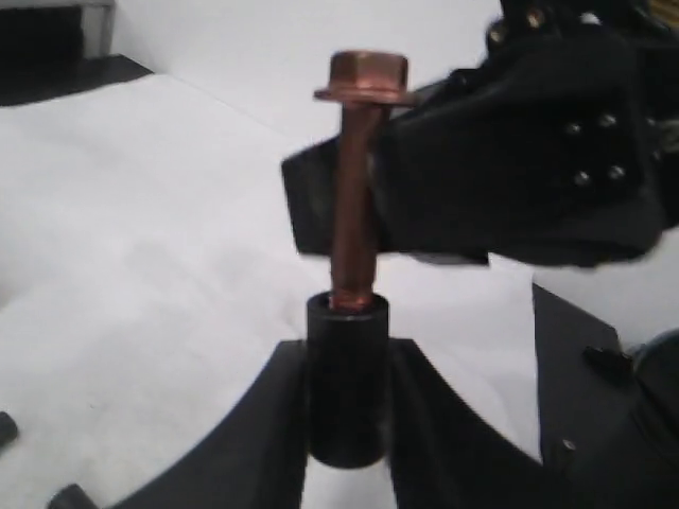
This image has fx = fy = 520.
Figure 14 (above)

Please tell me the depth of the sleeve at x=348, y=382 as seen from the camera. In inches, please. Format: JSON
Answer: {"estimate_in": 3.9}
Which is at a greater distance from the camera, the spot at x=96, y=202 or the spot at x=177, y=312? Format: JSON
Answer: {"estimate": "spot at x=96, y=202"}
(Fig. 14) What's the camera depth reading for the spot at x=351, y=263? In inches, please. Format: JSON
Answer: {"estimate_in": 4.0}
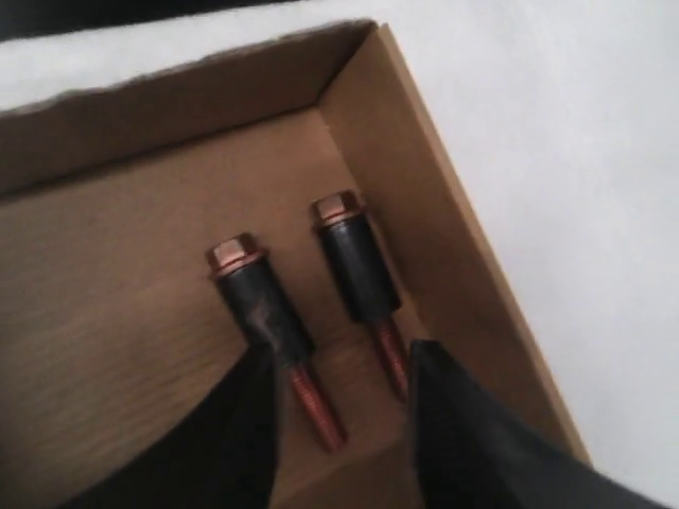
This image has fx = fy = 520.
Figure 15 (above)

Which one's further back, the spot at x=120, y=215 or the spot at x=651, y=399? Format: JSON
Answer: {"estimate": "spot at x=651, y=399"}
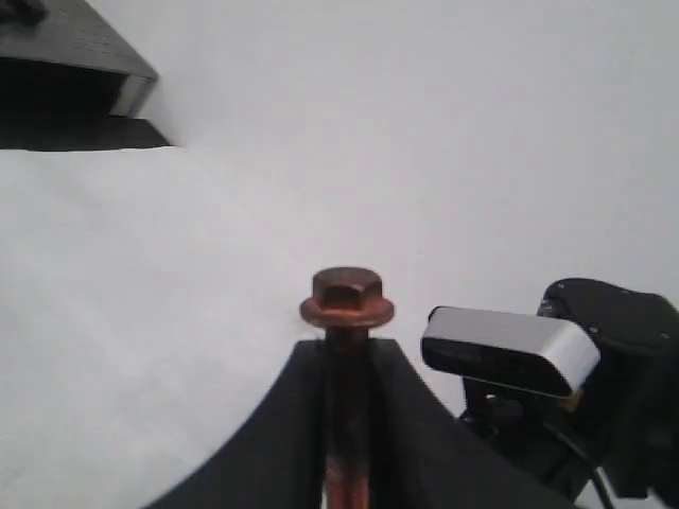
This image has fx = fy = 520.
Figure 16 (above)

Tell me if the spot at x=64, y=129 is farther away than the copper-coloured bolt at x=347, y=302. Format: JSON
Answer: {"estimate": true}
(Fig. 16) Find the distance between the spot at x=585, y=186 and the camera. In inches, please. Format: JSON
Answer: {"estimate_in": 20.1}
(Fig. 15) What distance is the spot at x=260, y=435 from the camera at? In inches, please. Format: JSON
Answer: {"estimate_in": 3.6}
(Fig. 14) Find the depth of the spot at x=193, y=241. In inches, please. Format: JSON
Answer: {"estimate_in": 18.9}
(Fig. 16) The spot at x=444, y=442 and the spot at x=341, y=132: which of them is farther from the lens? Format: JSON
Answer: {"estimate": "spot at x=341, y=132"}
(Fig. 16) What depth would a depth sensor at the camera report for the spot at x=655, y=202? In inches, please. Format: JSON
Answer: {"estimate_in": 19.0}
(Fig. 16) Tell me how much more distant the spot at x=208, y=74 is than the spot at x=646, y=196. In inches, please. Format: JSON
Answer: {"estimate_in": 8.7}
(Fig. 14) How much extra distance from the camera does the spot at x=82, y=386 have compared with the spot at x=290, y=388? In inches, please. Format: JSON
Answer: {"estimate_in": 9.3}
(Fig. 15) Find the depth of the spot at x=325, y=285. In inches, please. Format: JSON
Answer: {"estimate_in": 7.8}
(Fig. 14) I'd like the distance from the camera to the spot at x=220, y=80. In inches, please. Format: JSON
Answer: {"estimate_in": 25.6}
